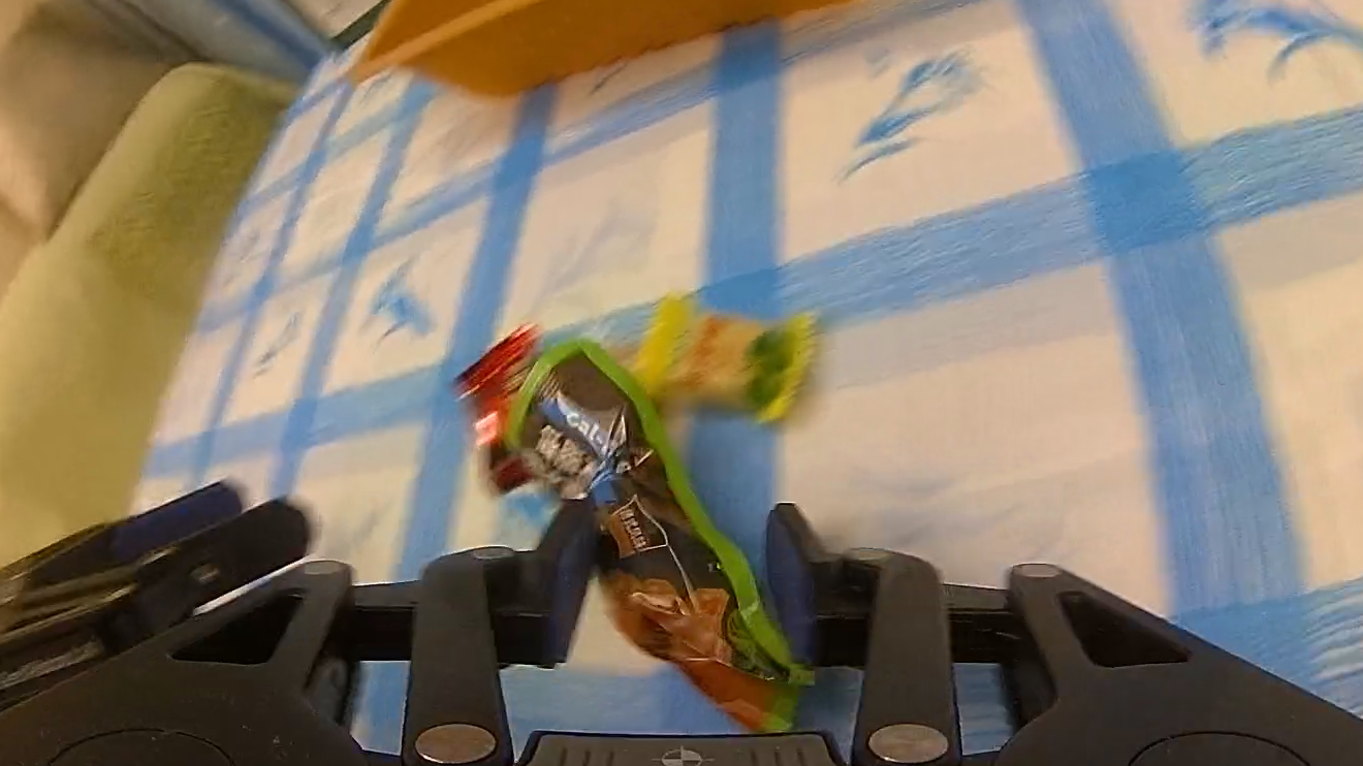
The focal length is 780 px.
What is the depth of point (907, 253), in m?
0.200
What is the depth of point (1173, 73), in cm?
17.5
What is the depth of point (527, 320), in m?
0.276
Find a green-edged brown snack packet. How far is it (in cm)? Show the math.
Pixel: (679, 588)
Opposite edges: (600, 580), (706, 515)
Apparent size = sqrt((706 - 600)**2 + (580 - 515)**2) = 124 px
True size ~ 2.2 cm
Depth = focal length * true size / apparent size = 780 * 2.2 / 124 = 13.8 cm
